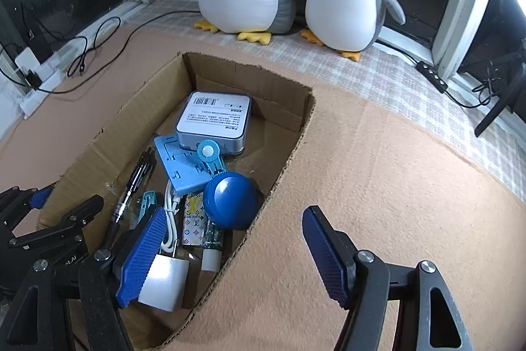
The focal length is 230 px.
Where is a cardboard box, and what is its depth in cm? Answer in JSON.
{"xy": [281, 102], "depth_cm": 23.3}
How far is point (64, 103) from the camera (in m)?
0.341
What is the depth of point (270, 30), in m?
0.351
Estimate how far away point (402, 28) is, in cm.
31.0
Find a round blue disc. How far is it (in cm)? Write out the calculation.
Position in the image: (231, 201)
Edge pixels: (230, 171), (230, 229)
Apparent span = 229 − 171 = 58 px
True span ≈ 4.9 cm
Distance = focal length × true span ÷ apparent span = 230 × 4.9 ÷ 58 = 19.4 cm
